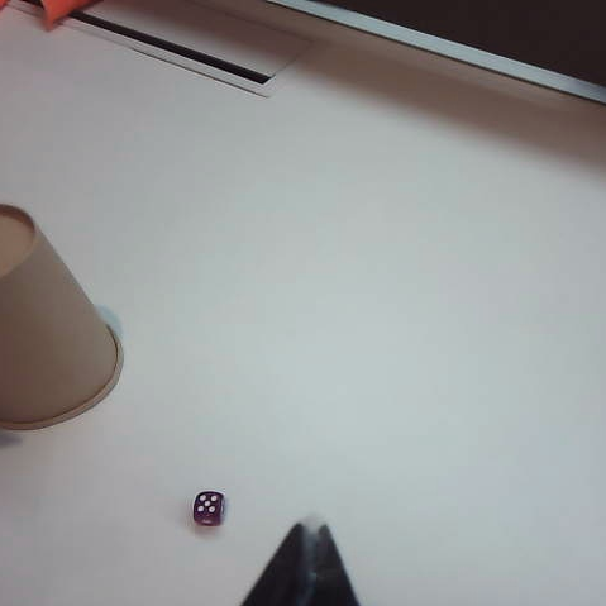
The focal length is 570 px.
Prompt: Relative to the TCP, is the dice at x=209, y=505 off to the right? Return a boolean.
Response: false

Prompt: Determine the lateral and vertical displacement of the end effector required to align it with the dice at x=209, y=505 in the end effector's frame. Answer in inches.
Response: Move the gripper 2.5 inches to the left and 5.2 inches down.

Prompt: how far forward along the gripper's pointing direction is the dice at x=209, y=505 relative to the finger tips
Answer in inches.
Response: Around 4.3 inches to go.

